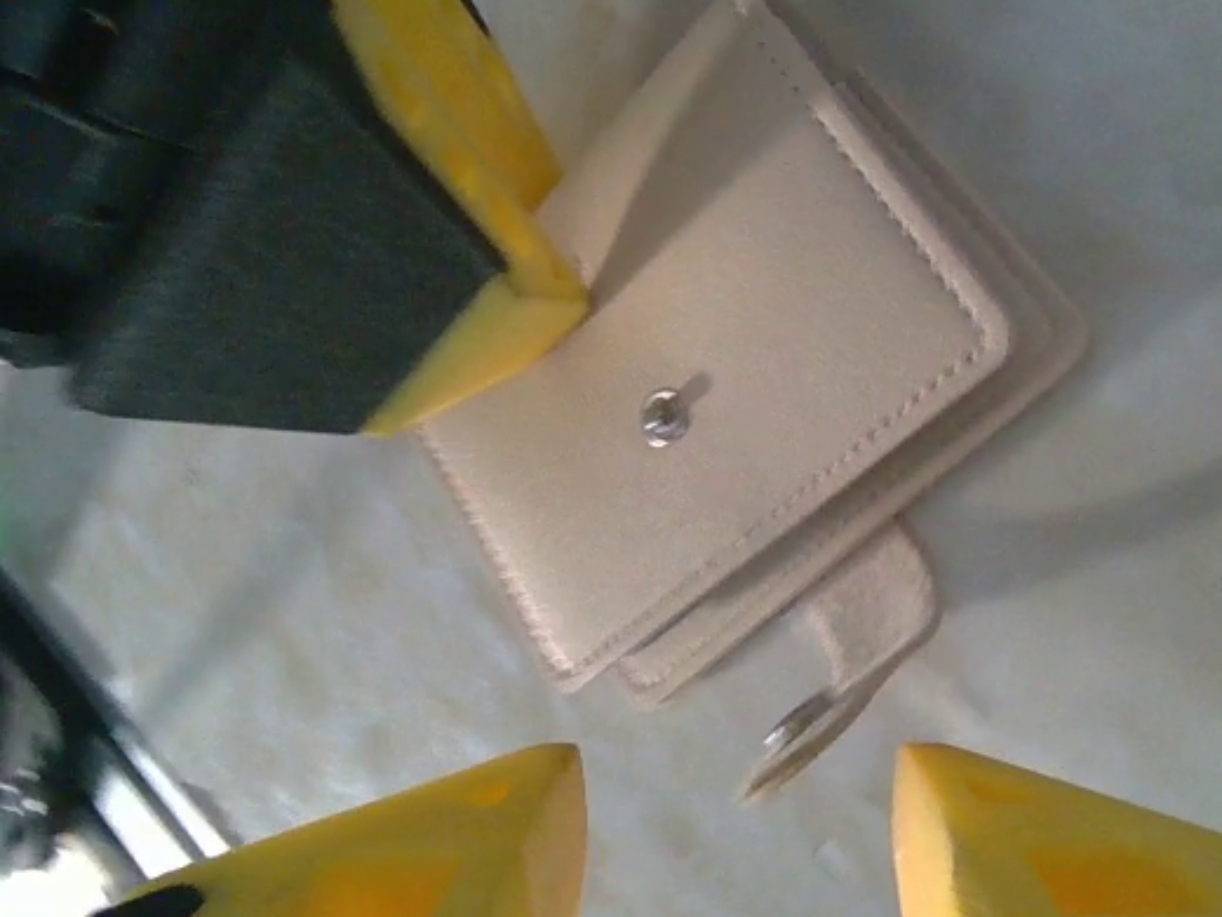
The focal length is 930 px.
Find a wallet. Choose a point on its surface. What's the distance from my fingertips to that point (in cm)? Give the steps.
Where the fingertips would meet: at (739, 789), depth ~ 9.3 cm
Wallet: at (818, 325), depth ~ 13.6 cm
Ahead = object depth - fingertip depth = 13.6 - 9.3 = 4.3 cm
Right of the fingertips ~ 1.2 cm
Down from the fingertips ~ -5.2 cm
Total distance = sqrt(ahead**2 + right**2 + down**2) = sqrt(4.3**2 + 1.2**2 + (-5.2)**2) = 6.9 cm
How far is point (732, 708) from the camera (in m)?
0.167
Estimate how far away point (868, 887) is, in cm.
15.4
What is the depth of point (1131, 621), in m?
0.130
